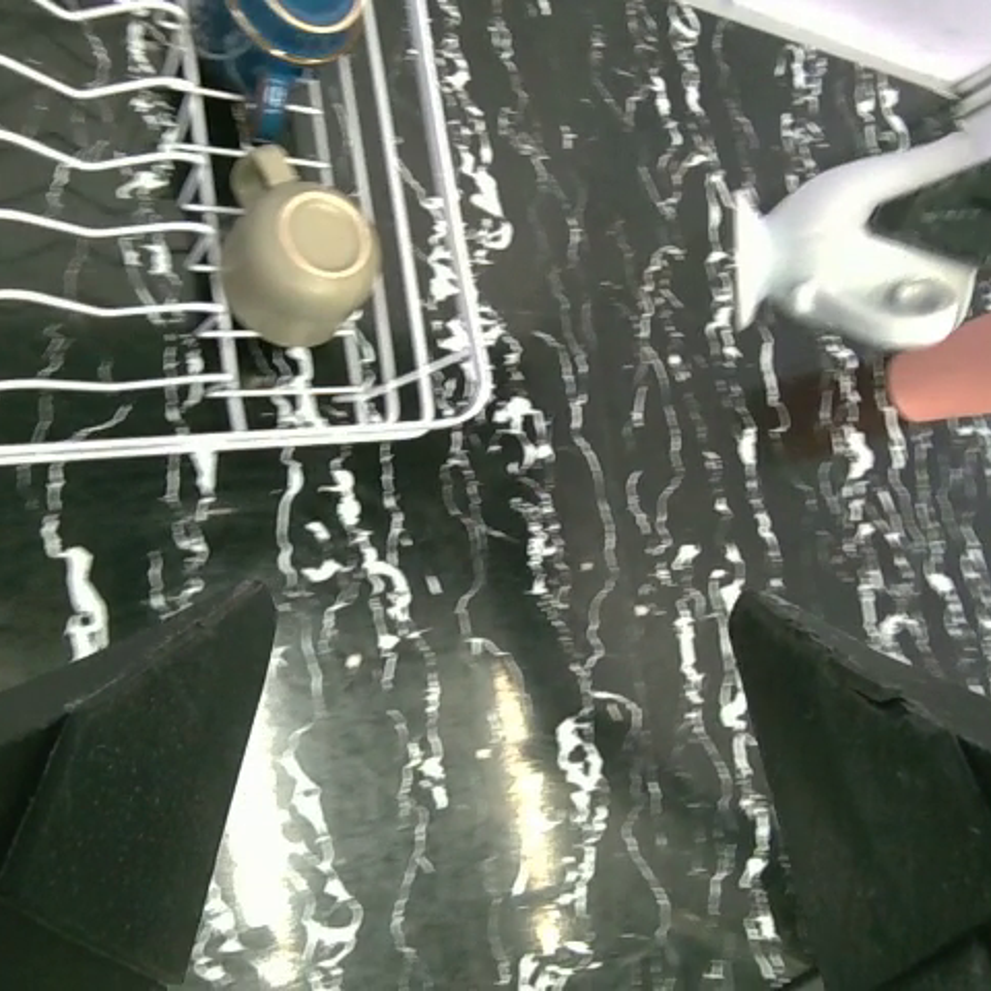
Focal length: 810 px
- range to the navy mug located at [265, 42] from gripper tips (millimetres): 307
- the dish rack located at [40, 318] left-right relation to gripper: left
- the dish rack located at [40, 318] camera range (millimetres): 354
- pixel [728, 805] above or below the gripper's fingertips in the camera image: below
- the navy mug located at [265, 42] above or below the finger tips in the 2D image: above
